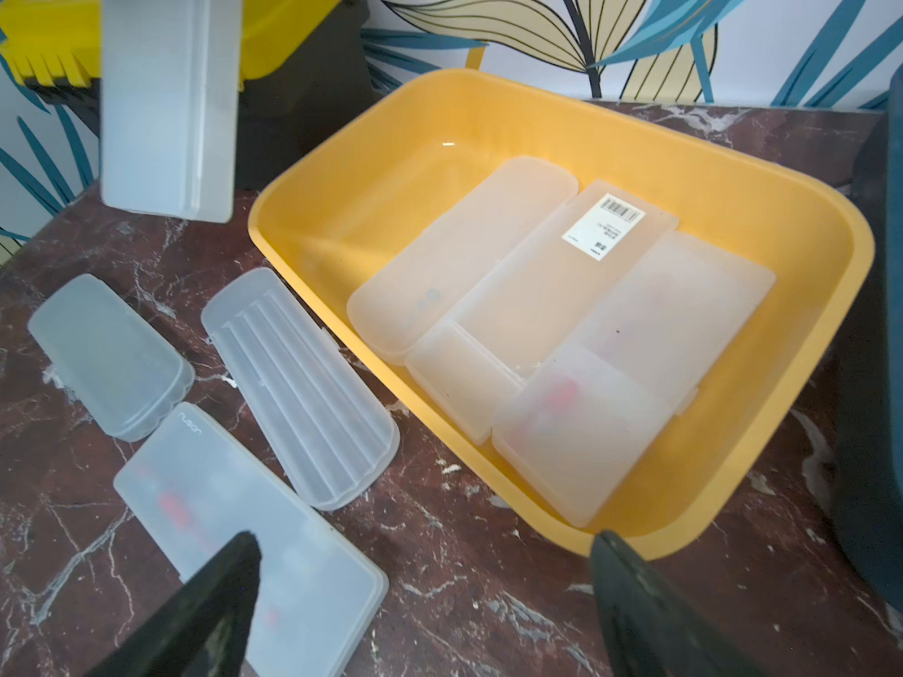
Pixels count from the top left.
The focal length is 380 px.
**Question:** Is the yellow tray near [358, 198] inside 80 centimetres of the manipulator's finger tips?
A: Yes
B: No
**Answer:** A

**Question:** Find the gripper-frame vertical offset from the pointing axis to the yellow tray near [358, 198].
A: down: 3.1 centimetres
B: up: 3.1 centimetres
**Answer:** B

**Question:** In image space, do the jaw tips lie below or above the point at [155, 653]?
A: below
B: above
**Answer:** B

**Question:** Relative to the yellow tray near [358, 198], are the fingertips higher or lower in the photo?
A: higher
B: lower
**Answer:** B

